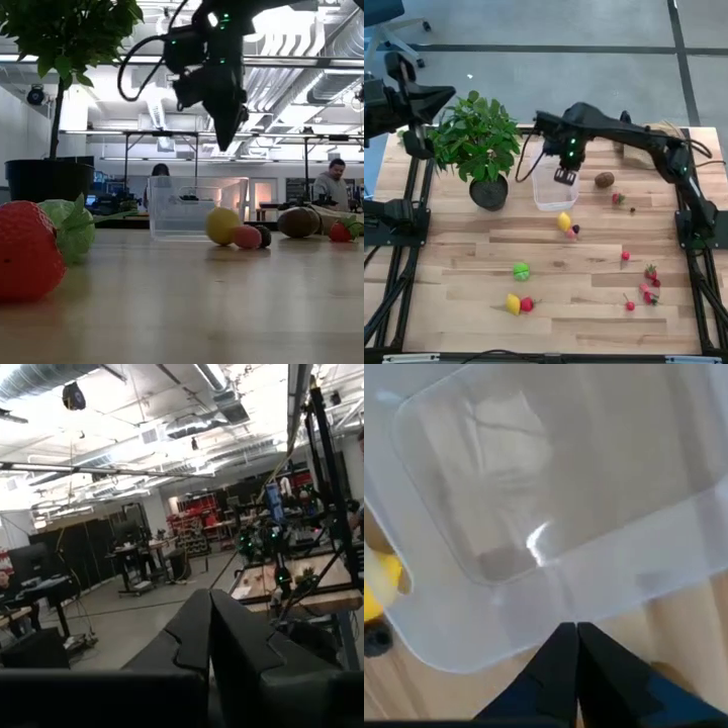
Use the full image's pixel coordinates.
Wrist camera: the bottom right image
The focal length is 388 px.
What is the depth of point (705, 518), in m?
0.230
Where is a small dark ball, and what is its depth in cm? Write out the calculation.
Pixel: (372, 640)
Opposite edges: (366, 623), (377, 656)
Size in the image = sqrt((377 - 366)^2 + (656 - 623)^2) = 35 px
True size: about 2.3 cm
Distance from the camera = focal length * true size / size in the image = 388 * 2.3 / 35 = 25.5 cm
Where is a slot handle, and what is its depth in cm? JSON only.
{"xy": [364, 518], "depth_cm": 24.1}
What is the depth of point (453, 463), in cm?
22.7
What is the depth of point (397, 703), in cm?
28.6
